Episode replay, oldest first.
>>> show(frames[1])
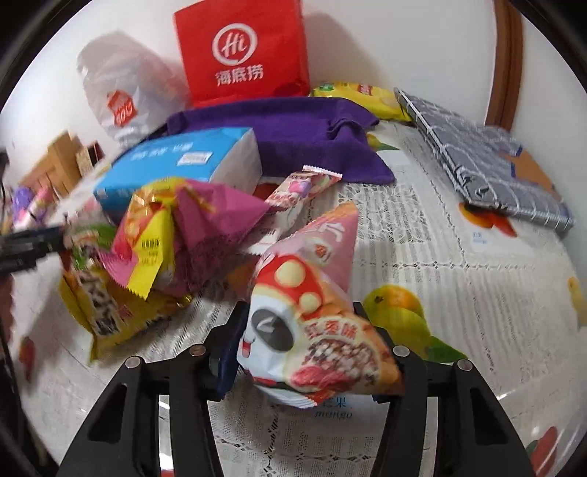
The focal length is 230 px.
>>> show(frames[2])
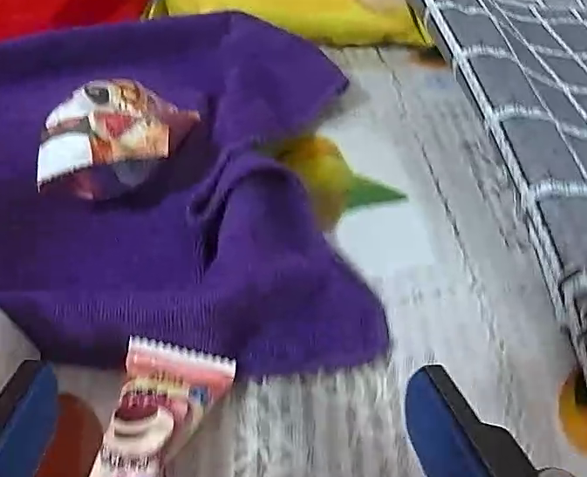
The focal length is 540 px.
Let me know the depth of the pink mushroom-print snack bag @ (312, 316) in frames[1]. 2.7 inches
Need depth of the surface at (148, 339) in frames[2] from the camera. 7.0 inches
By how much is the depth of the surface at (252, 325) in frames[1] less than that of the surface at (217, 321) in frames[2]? 4.1 inches
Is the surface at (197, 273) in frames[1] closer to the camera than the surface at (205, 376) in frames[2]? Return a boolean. True
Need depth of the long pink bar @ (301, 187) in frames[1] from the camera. 6.4 inches
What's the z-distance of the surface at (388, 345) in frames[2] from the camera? 7.7 inches
